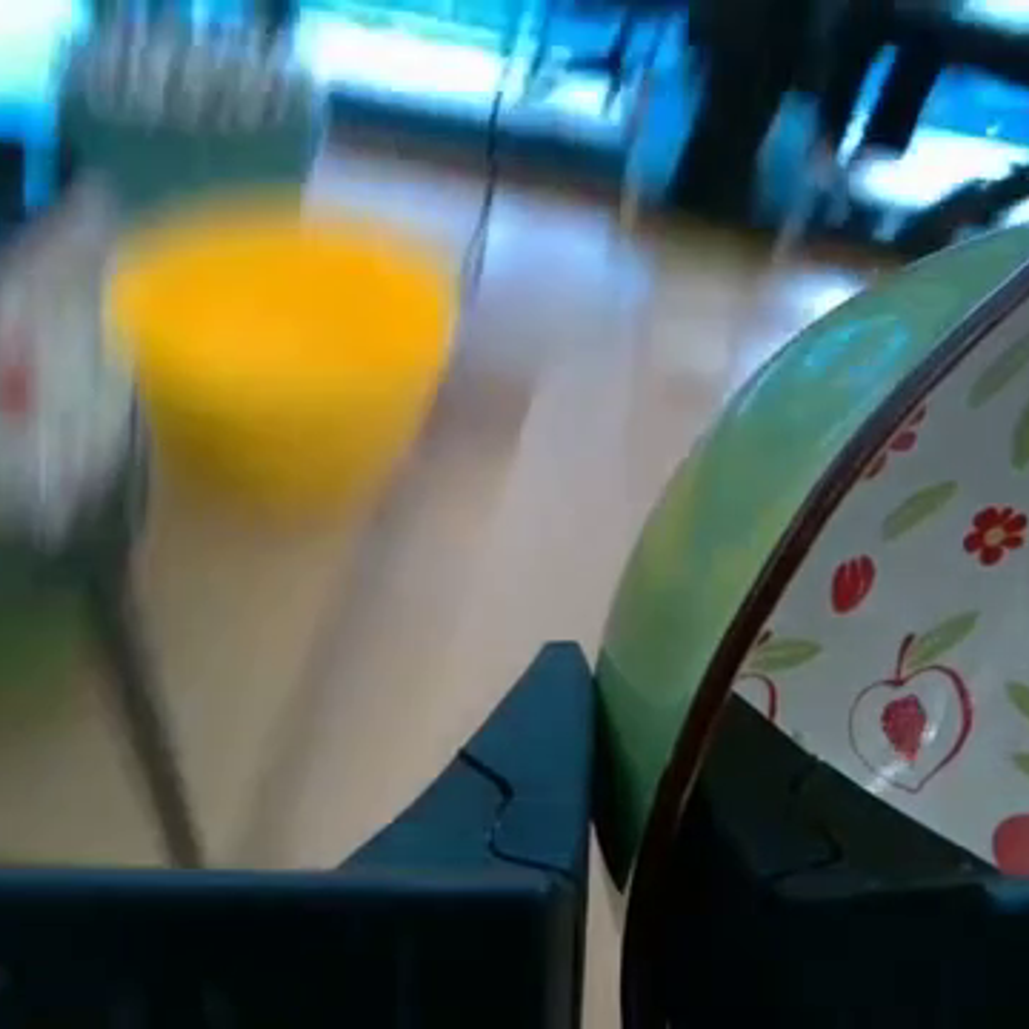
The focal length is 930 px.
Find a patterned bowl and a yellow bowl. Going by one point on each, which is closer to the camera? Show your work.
Patterned bowl: at (1018, 544), depth: about 13.6 cm
Yellow bowl: at (284, 310), depth: about 36.4 cm
Compare the depths: 13.6 < 36.4
Closer: patterned bowl
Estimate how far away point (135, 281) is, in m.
0.332
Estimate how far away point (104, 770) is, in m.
0.278
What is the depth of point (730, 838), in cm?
6.1
